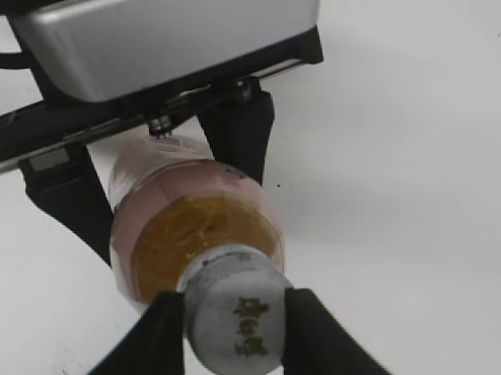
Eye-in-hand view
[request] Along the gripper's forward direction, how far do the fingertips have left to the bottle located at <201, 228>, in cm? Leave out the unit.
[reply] 2.7
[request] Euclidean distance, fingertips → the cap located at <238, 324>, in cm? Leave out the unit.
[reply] 1.2
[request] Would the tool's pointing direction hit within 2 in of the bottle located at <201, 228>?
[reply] yes
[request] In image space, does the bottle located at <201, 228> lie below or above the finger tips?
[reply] above
